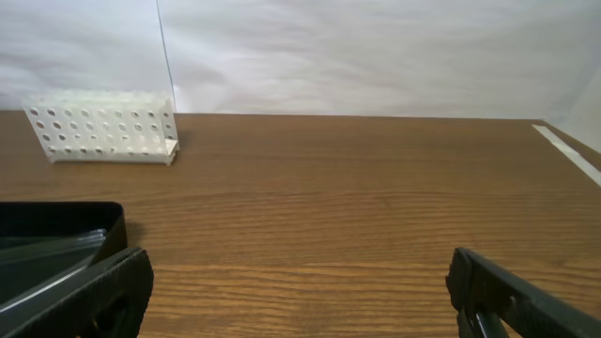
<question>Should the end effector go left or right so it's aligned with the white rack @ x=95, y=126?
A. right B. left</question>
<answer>B.</answer>
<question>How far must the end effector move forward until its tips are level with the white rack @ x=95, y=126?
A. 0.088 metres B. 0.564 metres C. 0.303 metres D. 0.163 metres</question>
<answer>C.</answer>
